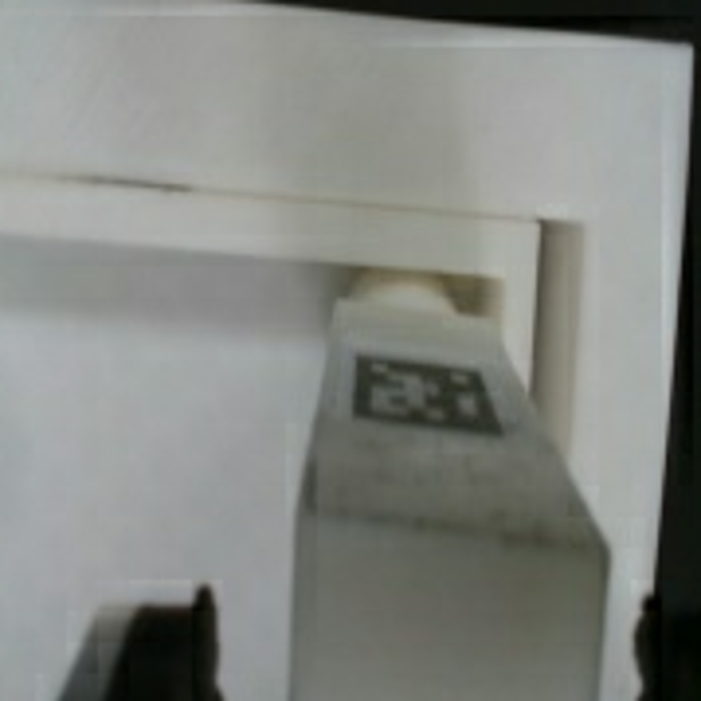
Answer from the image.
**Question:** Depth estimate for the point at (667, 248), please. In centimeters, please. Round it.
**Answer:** The point at (667, 248) appears at a camera distance of 12 centimeters.

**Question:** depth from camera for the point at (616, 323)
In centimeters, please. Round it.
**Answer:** The point at (616, 323) lies at roughly 12 centimeters from the camera.

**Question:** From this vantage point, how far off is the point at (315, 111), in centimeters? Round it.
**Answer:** The distance between the lens and the point at (315, 111) is 12 centimeters.

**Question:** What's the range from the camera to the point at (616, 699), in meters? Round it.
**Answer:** The z-distance from the camera to the point at (616, 699) is 0.13 meters.

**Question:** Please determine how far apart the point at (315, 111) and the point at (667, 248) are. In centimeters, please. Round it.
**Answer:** Straight-line distance, the point at (315, 111) to the point at (667, 248): 7 centimeters.

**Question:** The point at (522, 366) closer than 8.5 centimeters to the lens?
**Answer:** nope

